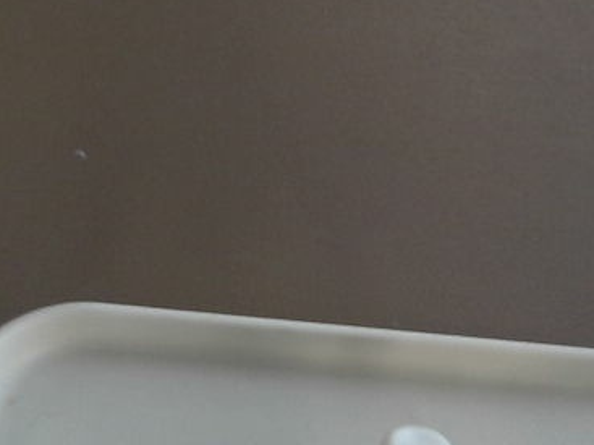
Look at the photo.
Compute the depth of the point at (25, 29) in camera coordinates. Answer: Approximately 23.5 cm.
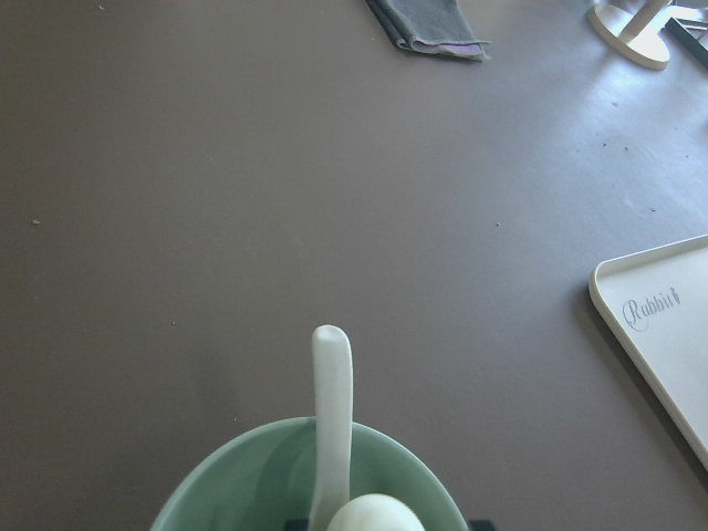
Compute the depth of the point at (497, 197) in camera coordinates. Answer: Approximately 44.9 cm.
